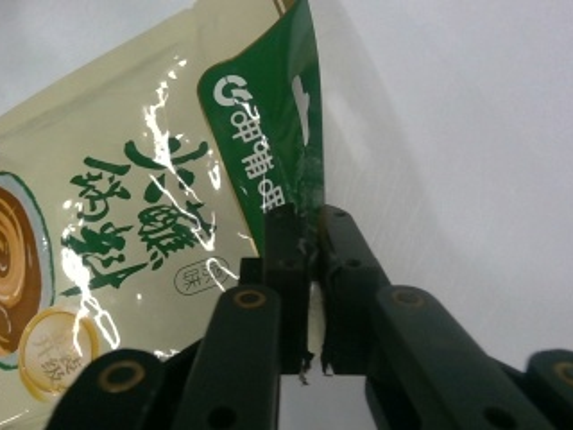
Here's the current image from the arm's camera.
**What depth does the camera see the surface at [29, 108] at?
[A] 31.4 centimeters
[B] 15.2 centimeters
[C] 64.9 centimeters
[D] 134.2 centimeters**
B

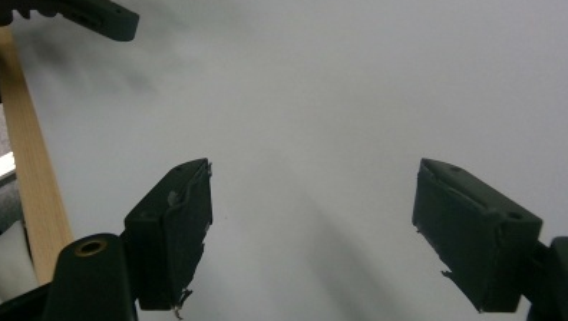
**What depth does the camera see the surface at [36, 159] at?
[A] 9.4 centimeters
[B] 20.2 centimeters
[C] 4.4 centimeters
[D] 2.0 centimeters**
B

